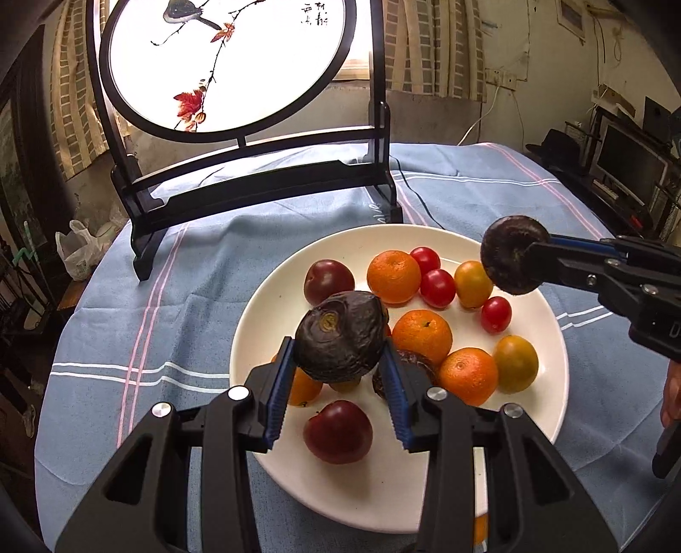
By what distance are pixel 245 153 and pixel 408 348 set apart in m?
0.28

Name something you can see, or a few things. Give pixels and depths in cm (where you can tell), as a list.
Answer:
- black stand [256,170]
- blue striped tablecloth [204,272]: 25.8 cm
- dark wrinkled passion fruit [341,336]: 10.4 cm
- white plate [264,298]: 20.5 cm

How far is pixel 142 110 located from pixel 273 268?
25.3 centimetres

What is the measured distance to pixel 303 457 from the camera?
133 mm

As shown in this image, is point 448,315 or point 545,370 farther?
point 448,315

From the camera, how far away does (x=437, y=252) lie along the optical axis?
0.25m

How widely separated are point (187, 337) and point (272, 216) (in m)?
0.20

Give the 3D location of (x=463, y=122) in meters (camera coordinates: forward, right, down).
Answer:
(0.855, 0.529, -0.659)

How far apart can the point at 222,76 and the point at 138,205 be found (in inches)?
8.07

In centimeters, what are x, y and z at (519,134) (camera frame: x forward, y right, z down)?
(87.0, 86.7, -69.2)

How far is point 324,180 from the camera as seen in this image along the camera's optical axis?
322 millimetres

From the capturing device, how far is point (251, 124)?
0.25m

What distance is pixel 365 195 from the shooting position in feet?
1.21

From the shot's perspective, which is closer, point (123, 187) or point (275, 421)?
point (275, 421)

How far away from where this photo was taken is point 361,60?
70.4 cm

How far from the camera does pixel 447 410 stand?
0.220 ft

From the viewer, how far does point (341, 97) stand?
792mm

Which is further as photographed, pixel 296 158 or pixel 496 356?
pixel 296 158
